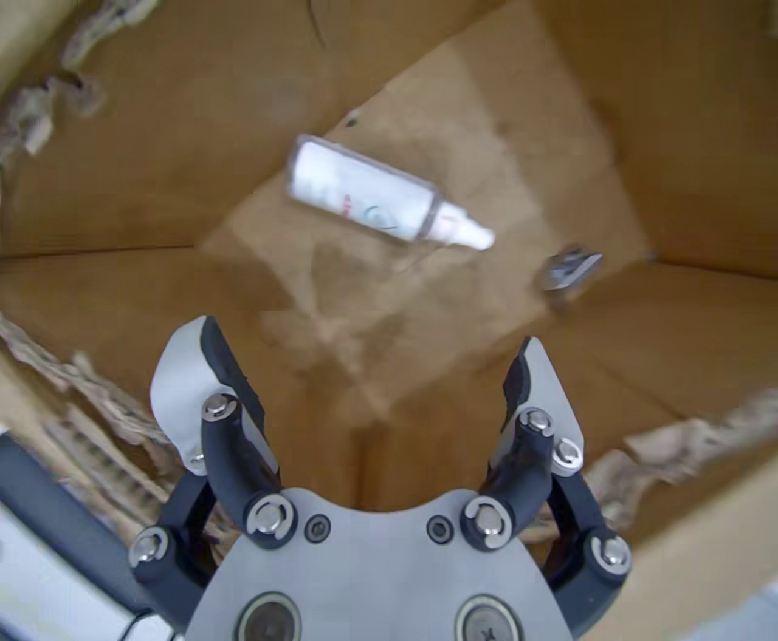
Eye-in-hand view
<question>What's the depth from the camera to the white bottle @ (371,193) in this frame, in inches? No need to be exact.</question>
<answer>7 inches</answer>
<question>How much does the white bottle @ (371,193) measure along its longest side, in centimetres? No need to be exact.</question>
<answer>14 centimetres</answer>
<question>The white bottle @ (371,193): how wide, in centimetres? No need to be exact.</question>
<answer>4 centimetres</answer>
